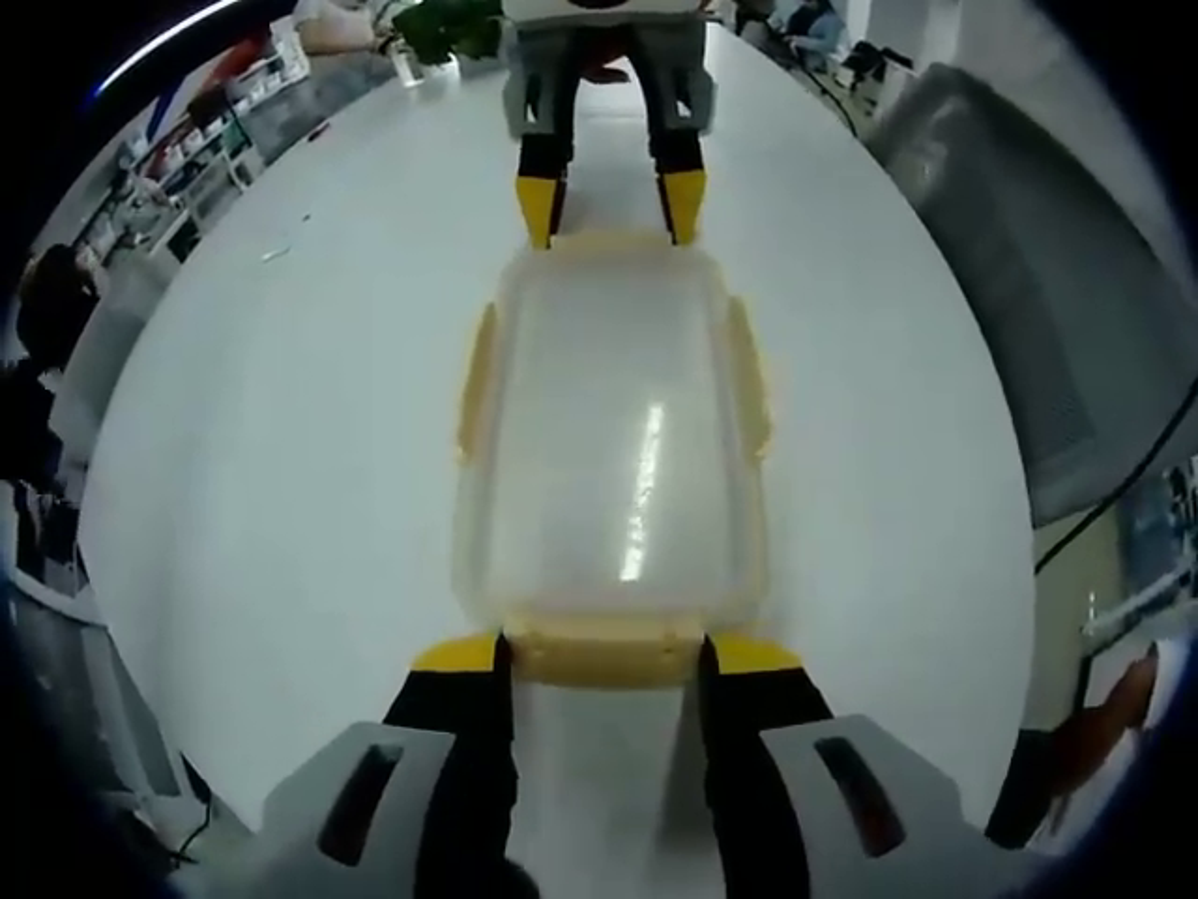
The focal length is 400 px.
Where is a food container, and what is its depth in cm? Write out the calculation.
Pixel: (613, 429)
Edge pixels: (460, 456), (759, 464)
Apparent size = √((759 − 460)² + (464 − 456)²) = 299 px
Physical size ≈ 12.0 cm
Distance from the camera = focal length × physical size / apparent size = 400 × 12.0 / 299 = 16.1 cm
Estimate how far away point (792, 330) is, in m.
0.17
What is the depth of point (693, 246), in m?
0.20
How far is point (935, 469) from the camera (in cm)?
14.0
